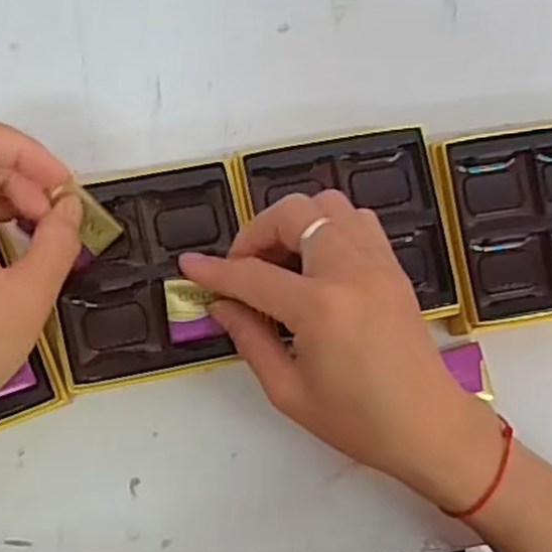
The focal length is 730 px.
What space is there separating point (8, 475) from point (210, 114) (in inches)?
8.35

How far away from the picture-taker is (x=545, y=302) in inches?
15.03

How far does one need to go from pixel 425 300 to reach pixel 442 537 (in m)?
0.125

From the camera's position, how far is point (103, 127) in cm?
39.0

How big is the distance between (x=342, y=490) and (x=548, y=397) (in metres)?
0.121

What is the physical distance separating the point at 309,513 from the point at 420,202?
0.547 ft

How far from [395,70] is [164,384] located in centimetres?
20.9

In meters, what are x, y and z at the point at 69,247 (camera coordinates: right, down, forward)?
(-0.086, -0.011, 0.306)

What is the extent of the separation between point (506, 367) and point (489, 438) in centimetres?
8.6

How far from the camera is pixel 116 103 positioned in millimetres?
392

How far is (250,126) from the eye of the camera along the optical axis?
0.400 m

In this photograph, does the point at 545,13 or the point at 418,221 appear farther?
the point at 545,13

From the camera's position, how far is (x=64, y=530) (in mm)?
347

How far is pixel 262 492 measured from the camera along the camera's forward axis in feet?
1.198

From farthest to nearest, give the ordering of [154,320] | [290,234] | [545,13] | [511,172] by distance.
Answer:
[545,13], [511,172], [154,320], [290,234]

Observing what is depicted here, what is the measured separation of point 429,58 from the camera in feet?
1.370

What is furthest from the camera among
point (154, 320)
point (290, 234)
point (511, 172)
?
point (511, 172)

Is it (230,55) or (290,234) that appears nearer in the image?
(290,234)

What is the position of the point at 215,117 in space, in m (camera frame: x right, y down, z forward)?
(-0.033, -0.082, 0.399)

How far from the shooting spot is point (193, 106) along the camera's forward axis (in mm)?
399

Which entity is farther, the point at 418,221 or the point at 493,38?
the point at 493,38

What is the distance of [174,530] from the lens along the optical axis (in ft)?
1.169

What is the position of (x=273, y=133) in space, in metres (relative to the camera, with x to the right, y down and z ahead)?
(-0.002, -0.074, 0.401)
